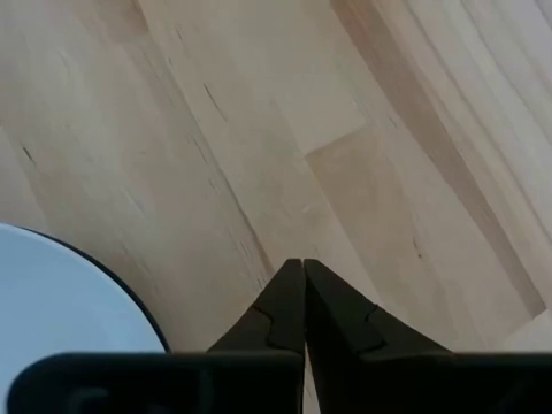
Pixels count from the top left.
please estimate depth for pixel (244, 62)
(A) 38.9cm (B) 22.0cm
B
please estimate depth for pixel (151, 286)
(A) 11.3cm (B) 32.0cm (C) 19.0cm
C
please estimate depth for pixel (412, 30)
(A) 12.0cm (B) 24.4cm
B
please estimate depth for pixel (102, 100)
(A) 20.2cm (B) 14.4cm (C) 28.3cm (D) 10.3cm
A
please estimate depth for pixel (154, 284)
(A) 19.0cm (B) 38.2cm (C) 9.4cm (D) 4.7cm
A
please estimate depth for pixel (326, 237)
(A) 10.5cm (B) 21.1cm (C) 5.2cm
B
